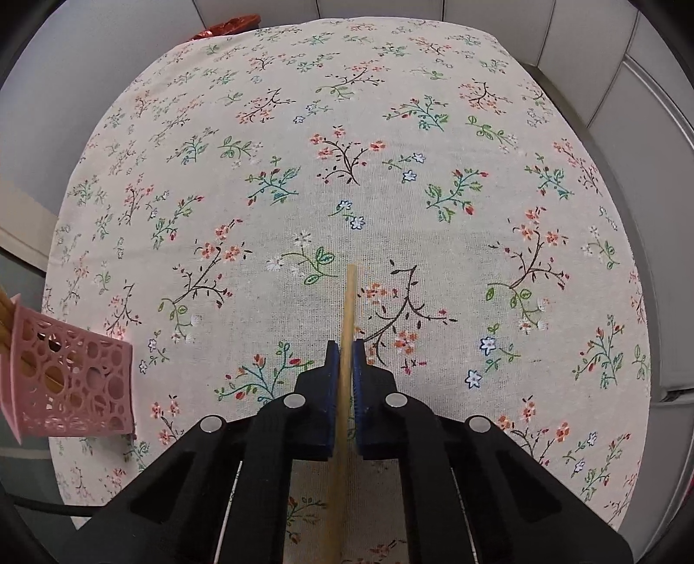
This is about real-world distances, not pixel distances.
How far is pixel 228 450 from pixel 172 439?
0.10 metres

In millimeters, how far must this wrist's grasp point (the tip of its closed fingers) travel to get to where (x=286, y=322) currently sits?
36

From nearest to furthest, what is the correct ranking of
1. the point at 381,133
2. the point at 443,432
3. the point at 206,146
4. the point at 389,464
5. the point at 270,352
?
1. the point at 443,432
2. the point at 389,464
3. the point at 270,352
4. the point at 381,133
5. the point at 206,146

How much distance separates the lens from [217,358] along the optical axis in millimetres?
132

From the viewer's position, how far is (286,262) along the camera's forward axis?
145mm

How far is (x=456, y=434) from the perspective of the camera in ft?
0.22

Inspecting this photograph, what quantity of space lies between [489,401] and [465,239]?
87 millimetres

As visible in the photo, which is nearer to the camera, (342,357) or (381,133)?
(342,357)

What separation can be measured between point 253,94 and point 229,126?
0.167 ft

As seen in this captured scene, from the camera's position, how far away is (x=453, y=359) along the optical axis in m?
0.12

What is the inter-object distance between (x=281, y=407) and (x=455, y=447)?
54 millimetres

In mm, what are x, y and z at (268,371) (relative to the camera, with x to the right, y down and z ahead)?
(-40, 45, 127)

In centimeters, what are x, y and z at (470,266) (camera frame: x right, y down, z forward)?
(6.6, -0.9, 13.1)

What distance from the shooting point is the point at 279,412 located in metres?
0.07

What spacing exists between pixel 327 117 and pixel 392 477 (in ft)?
0.78

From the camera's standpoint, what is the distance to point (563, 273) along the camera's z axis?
0.398 feet

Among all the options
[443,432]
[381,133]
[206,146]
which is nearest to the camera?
[443,432]

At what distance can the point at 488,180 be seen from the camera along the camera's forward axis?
5.79 inches

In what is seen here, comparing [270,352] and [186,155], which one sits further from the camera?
[186,155]

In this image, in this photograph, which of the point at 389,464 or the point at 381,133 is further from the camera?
the point at 381,133

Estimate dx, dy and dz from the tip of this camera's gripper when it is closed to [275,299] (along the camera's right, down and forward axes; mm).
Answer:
(-39, -28, 10)

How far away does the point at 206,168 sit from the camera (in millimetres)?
179

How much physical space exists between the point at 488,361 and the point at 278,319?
0.11 m

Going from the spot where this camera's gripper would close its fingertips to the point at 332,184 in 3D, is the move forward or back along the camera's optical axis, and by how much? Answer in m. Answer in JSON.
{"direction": "forward", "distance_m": 0.028}

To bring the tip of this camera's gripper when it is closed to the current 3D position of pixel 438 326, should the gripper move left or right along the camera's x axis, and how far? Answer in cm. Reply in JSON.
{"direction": "right", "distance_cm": 4.3}

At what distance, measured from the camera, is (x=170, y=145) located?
7.81 inches

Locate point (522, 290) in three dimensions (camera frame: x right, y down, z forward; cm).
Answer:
(9.5, 0.4, 12.2)
